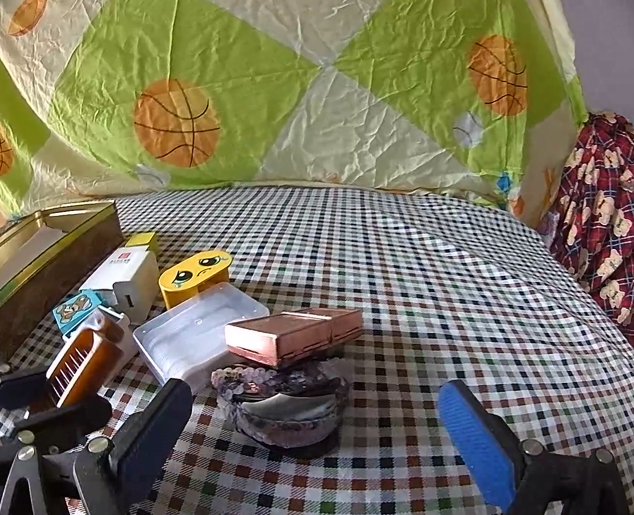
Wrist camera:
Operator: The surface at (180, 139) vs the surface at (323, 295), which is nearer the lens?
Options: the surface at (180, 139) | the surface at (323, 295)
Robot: the surface at (323, 295)
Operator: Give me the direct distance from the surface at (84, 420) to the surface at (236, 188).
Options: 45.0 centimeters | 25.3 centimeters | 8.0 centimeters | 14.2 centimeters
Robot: 45.0 centimeters
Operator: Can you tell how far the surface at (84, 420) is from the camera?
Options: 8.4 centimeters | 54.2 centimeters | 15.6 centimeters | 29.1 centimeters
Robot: 8.4 centimeters
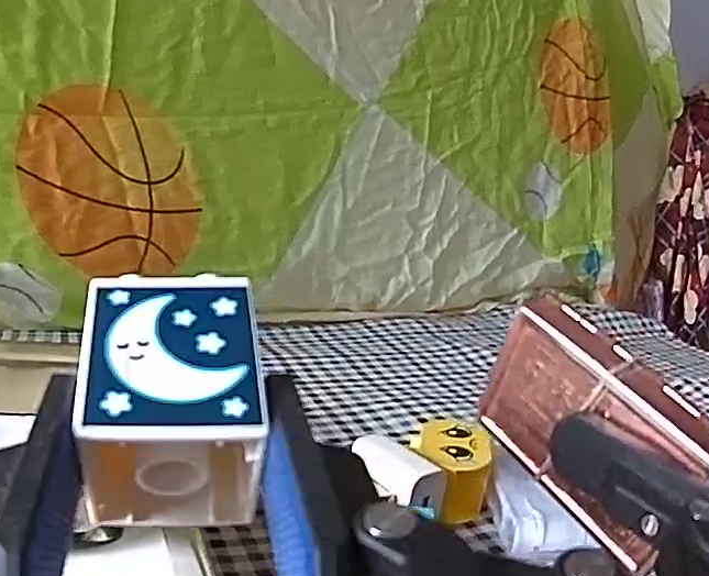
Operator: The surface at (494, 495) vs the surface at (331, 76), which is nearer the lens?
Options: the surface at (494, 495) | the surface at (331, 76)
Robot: the surface at (494, 495)
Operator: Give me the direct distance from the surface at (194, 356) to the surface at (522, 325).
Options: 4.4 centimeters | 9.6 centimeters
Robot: 9.6 centimeters
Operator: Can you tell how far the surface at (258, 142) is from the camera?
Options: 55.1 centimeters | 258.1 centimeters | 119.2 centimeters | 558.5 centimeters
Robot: 55.1 centimeters
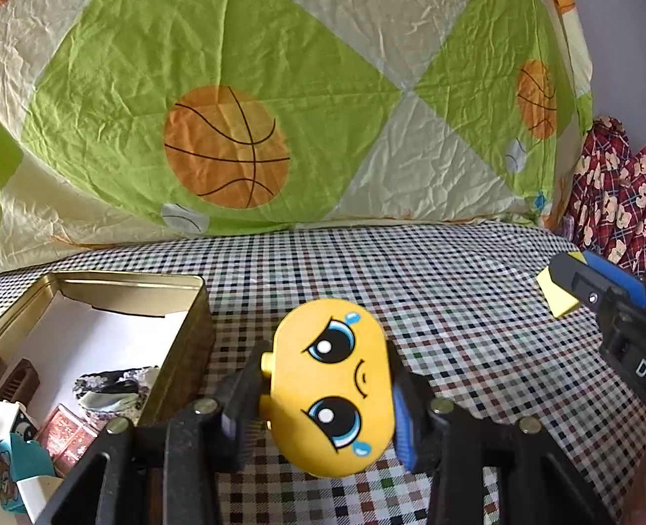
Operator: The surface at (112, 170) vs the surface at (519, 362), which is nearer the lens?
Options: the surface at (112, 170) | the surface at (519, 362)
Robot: the surface at (519, 362)
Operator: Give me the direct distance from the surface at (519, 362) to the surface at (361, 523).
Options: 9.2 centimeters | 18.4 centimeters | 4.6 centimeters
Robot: 18.4 centimeters
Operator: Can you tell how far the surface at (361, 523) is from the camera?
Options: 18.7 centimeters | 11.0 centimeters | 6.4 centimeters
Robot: 11.0 centimeters
